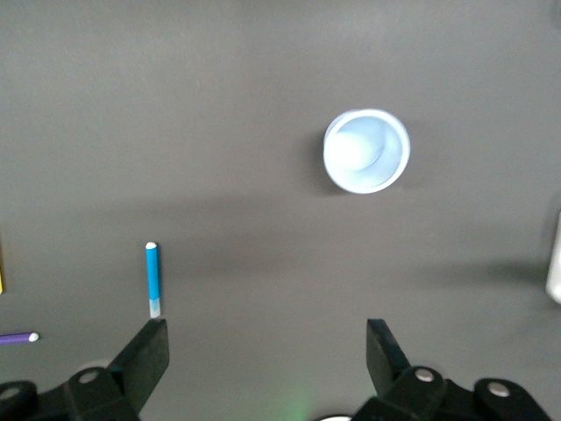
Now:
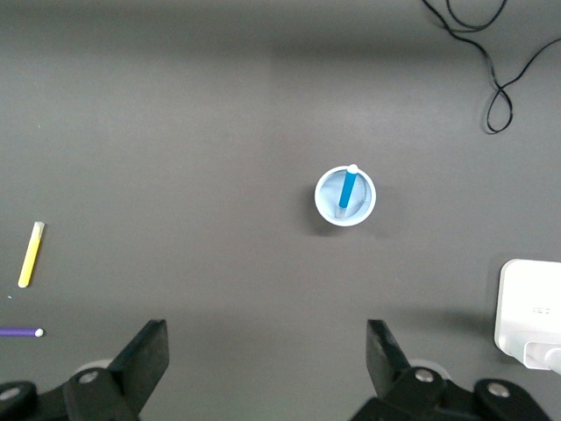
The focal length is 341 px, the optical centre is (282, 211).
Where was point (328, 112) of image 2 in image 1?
[328, 24]
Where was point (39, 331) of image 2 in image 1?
[34, 335]
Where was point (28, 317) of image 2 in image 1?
[16, 324]
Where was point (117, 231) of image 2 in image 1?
[83, 220]
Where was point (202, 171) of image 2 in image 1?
[170, 132]
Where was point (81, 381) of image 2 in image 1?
on the gripper
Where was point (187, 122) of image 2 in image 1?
[134, 67]
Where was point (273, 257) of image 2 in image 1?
[279, 228]
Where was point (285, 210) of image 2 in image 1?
[285, 170]
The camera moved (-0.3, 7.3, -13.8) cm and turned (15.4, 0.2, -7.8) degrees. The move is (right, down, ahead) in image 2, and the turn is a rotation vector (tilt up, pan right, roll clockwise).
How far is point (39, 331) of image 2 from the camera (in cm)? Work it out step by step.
Same point in image 1: (34, 335)
Lens distortion: small
With the camera's turn undone = (34, 335) rotated by (-15.4, -0.2, 7.8) degrees = (-25, 410)
Parallax in y = 410 - 331 = 79 px
Pixels from centre = 410 - 211 = 199 px
Depth = (focal length × move down - pixels from centre × move ahead) / parallax = (341 × 7.3 - 199 × (-13.8)) / 79 = (2489.3 - (-2746.2)) / 79 = 5235.5 / 79 = 66.3 cm
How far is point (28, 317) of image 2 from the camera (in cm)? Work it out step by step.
Same point in image 1: (16, 324)
Lens distortion: small
With the camera's turn undone = (16, 324) rotated by (-15.4, -0.2, 7.8) degrees = (-40, 394)
Parallax in y = 394 - 317 = 77 px
Pixels from centre = 394 - 211 = 183 px
Depth = (focal length × move down - pixels from centre × move ahead) / parallax = (341 × 7.3 - 183 × (-13.8)) / 77 = (2489.3 - (-2525.4)) / 77 = 5014.7 / 77 = 65.1 cm
